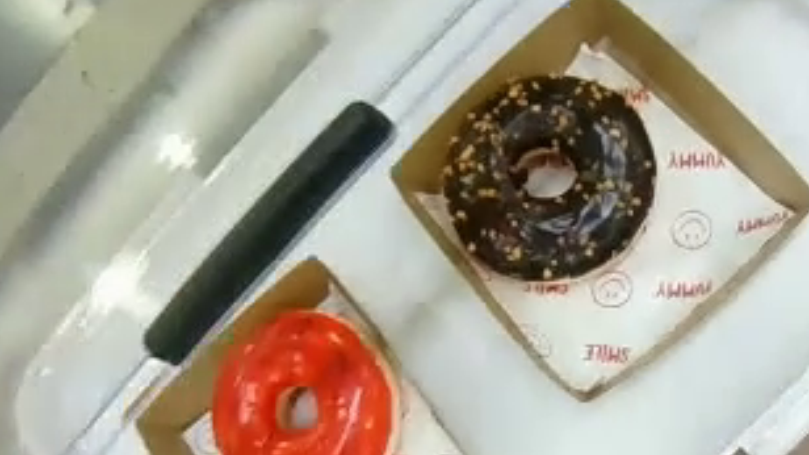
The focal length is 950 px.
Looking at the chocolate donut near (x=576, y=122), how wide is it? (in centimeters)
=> 9.4 cm
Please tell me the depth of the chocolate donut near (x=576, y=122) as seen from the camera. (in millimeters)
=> 403 mm
